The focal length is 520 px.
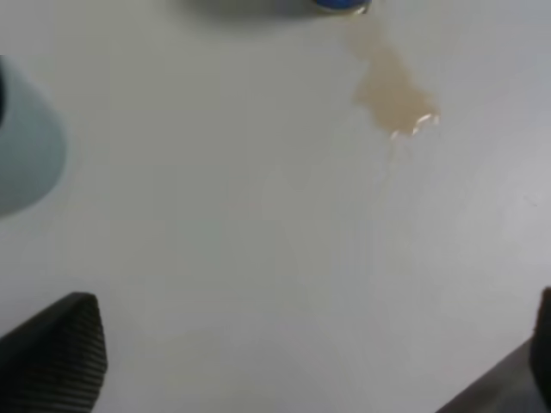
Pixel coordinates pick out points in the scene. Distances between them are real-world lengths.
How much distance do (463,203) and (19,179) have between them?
0.692ft

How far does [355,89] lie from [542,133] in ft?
0.346

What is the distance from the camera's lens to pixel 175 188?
10.22 inches

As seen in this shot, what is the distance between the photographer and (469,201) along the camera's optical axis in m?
0.274

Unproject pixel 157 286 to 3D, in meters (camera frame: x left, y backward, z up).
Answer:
(0.056, -0.250, -0.040)

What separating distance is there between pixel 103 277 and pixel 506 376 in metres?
0.200

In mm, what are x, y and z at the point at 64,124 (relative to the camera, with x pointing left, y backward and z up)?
(104, -261, 39)

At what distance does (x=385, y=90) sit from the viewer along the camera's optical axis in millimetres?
280

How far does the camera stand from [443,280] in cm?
26.4

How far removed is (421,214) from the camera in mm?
269

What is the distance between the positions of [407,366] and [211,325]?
96 millimetres

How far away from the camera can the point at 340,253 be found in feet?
0.856

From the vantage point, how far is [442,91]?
0.284 meters

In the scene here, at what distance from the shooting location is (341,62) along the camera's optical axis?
281 mm

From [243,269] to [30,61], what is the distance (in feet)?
0.494

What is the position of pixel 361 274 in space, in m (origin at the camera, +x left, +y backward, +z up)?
(-0.043, -0.260, -0.035)

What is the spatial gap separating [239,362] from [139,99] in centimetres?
13.9

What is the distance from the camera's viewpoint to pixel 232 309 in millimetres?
251
